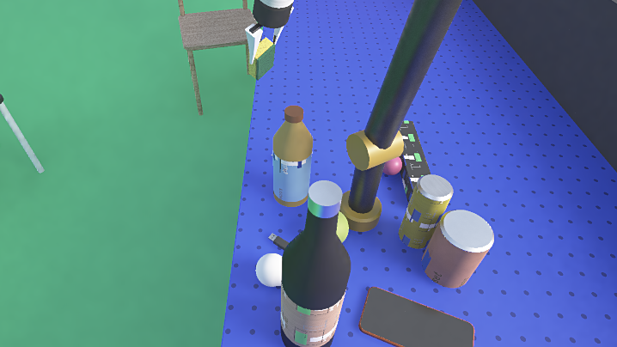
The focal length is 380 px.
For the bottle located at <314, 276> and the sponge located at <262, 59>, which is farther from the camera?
the sponge

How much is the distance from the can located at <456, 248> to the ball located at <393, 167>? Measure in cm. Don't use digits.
twenty-four centimetres

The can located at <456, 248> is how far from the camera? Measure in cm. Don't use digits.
fifty-five centimetres

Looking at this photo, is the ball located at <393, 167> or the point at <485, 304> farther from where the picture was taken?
the ball located at <393, 167>

